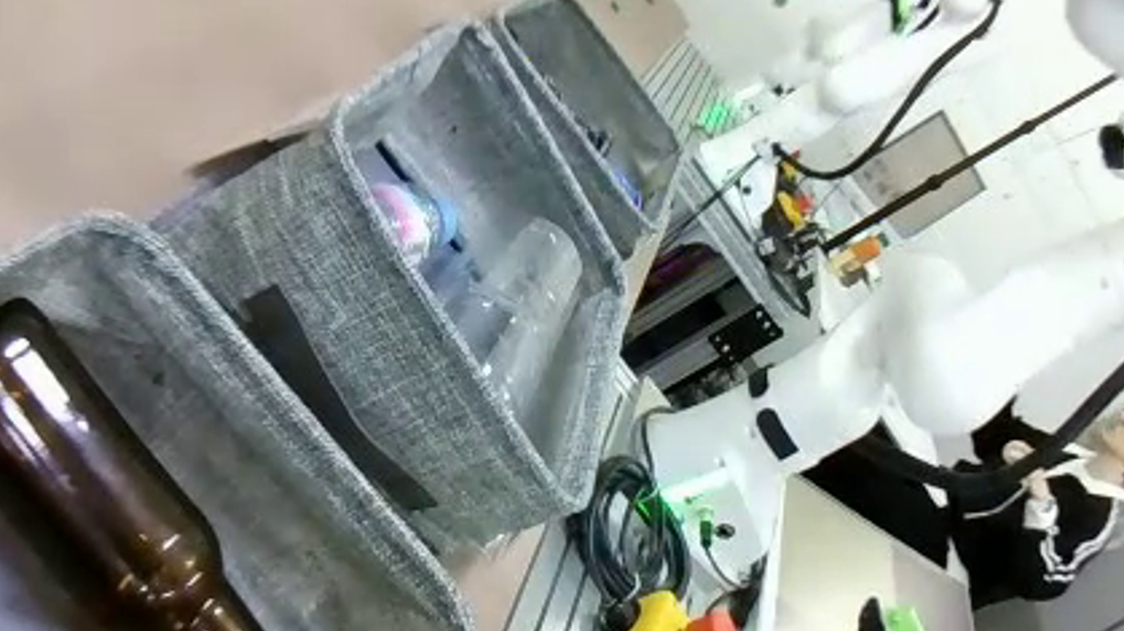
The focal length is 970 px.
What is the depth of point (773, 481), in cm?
102.3
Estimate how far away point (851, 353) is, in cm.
94.5
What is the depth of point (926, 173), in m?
2.428
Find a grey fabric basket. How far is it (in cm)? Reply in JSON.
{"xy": [293, 224], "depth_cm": 38.9}
